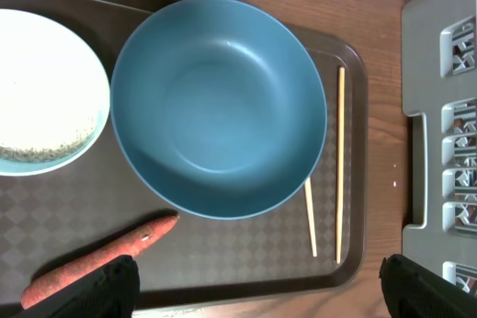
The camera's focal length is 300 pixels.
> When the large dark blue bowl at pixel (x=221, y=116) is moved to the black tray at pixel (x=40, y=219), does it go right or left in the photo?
Left
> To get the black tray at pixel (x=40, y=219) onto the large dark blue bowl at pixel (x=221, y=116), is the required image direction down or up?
Up
